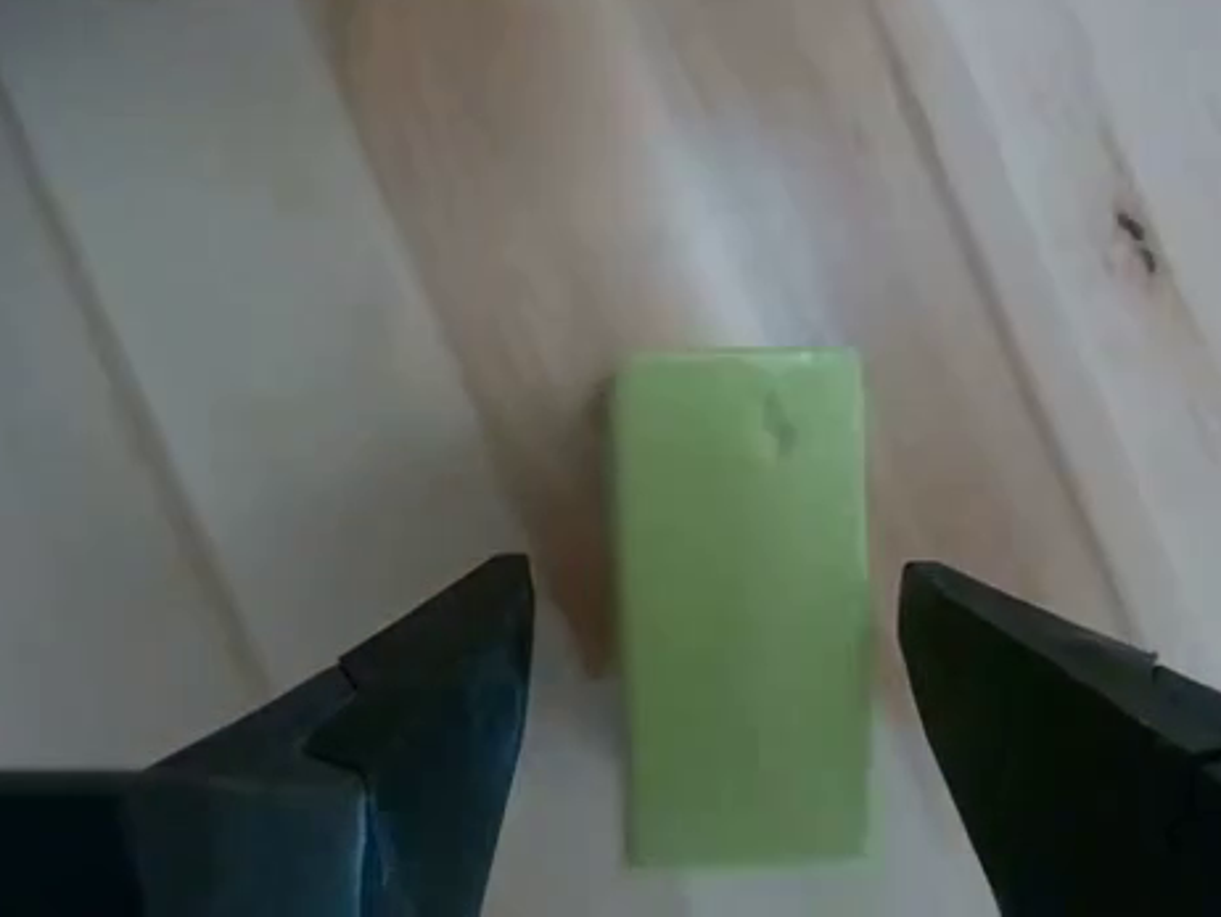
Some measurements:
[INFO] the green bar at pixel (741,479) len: 5.9 centimeters
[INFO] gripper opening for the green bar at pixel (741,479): 2.8 centimeters
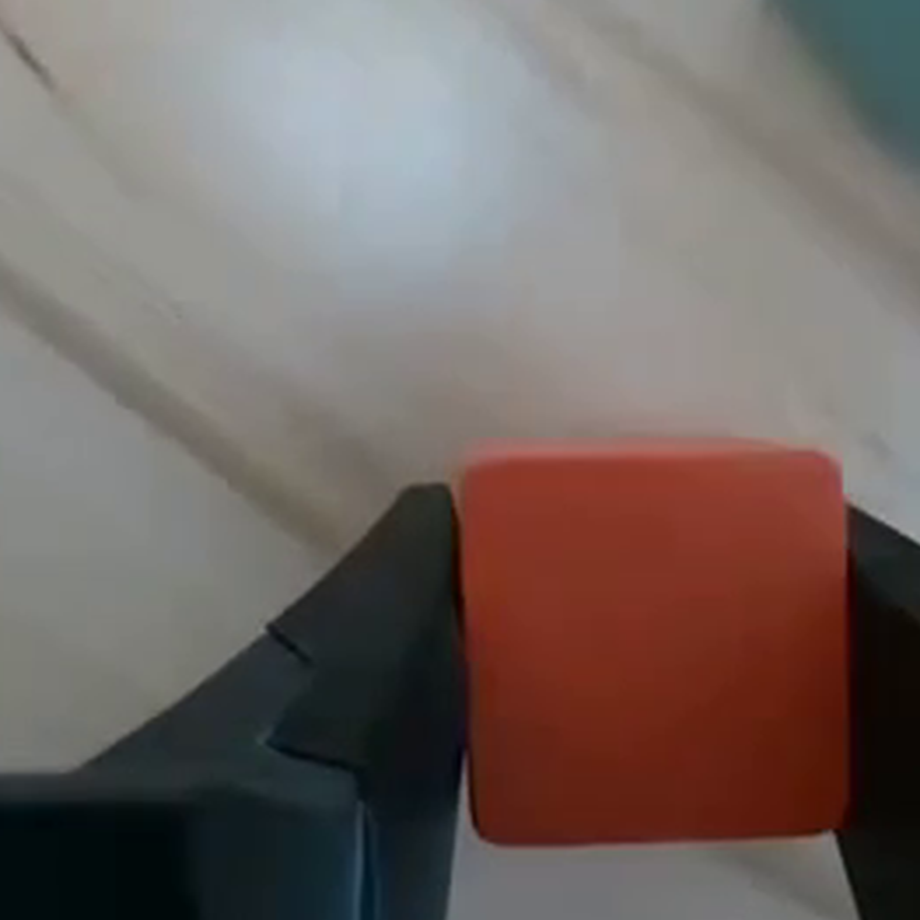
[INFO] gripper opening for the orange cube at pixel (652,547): 2.9 centimeters
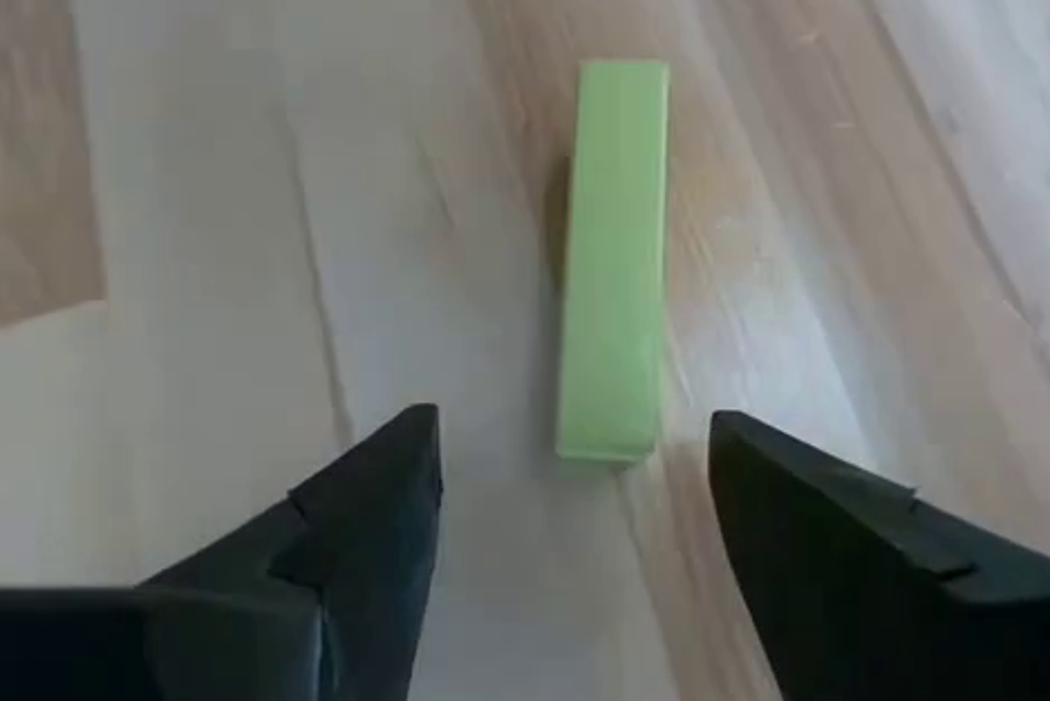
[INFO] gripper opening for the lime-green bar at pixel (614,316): 1.4 centimeters
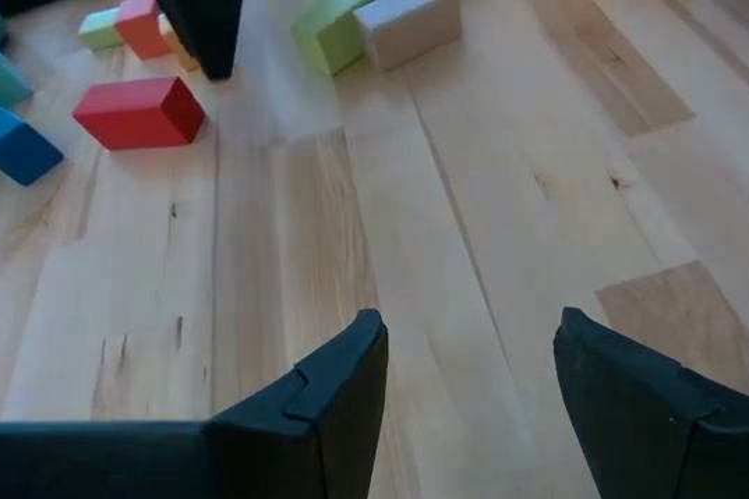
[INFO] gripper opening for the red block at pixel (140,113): 3.9 centimeters
